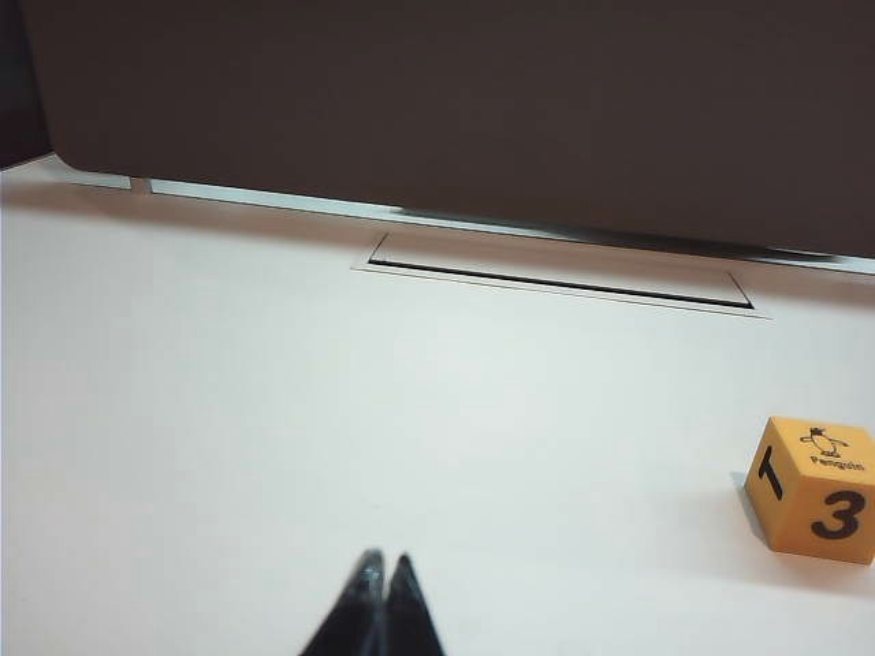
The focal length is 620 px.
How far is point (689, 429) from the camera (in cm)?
41.4
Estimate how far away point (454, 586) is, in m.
0.29
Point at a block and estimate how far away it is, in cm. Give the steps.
Position in the image: (810, 485)
Edge pixels: (804, 553), (824, 422)
Apparent size = sqrt((824 - 804)^2 + (553 - 422)^2) = 133 px
True size: about 7.0 cm
Depth = focal length * true size / apparent size = 620 * 7.0 / 133 = 32.6 cm
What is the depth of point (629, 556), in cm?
31.3
